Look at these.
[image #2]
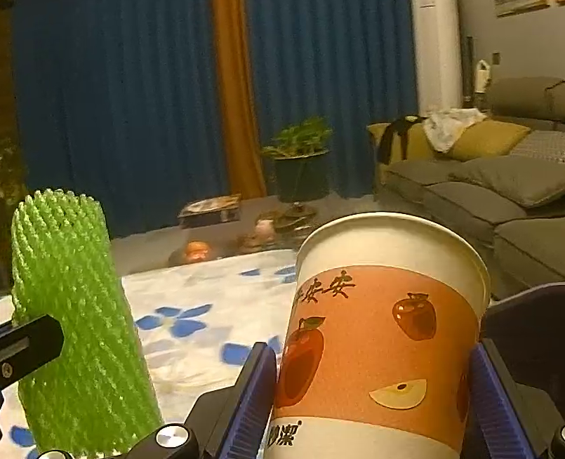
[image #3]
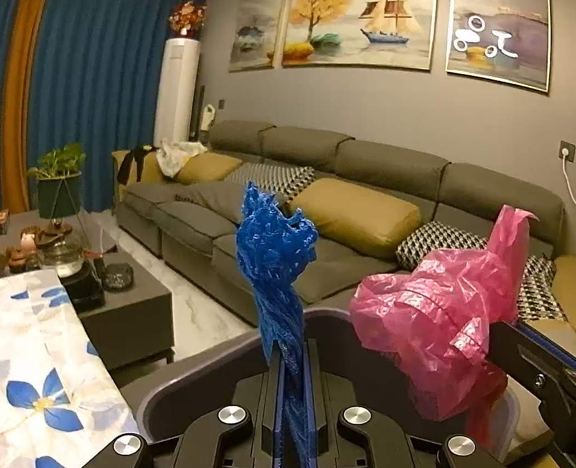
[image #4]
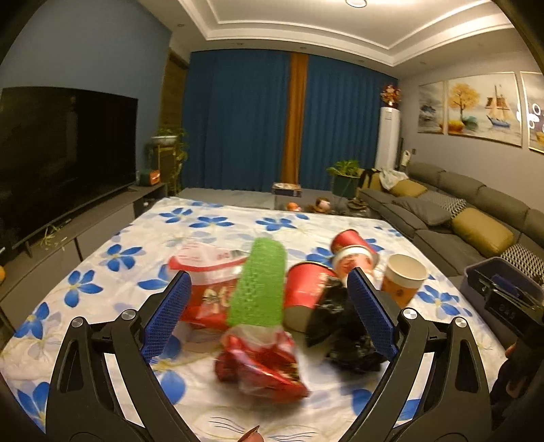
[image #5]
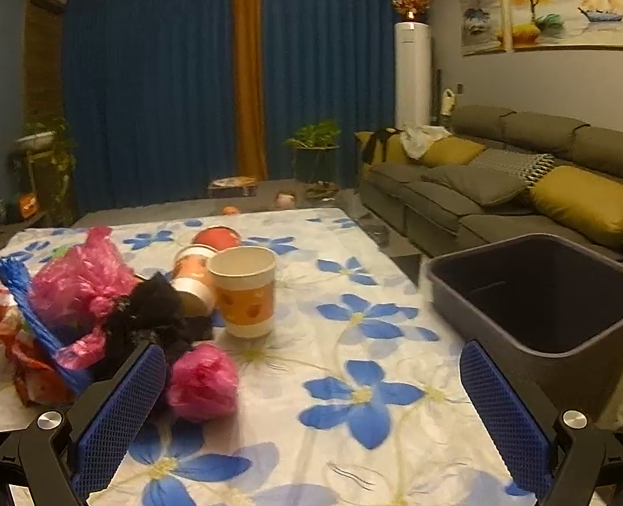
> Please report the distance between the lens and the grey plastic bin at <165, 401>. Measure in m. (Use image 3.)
0.22 m
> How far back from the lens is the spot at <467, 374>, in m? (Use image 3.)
0.11 m
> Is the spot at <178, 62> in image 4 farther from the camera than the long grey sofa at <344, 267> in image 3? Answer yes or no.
yes
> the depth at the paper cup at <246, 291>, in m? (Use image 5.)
0.34 m
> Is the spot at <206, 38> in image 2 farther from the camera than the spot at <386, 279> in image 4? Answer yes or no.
yes
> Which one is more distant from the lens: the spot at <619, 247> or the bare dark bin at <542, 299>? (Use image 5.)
the spot at <619, 247>
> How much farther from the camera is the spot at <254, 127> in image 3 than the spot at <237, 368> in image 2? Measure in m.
2.04 m
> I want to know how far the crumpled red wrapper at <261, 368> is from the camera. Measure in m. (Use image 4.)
0.13 m
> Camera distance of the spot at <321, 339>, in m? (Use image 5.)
0.36 m
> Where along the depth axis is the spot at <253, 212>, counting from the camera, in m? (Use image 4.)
0.62 m
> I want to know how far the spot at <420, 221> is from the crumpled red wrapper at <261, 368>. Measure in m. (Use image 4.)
1.88 m
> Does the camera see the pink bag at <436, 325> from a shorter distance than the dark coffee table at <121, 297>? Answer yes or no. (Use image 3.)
yes
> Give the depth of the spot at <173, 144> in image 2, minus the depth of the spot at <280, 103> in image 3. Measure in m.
0.77 m
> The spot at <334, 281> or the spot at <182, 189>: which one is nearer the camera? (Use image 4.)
the spot at <334, 281>
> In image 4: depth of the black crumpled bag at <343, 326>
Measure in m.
0.20 m
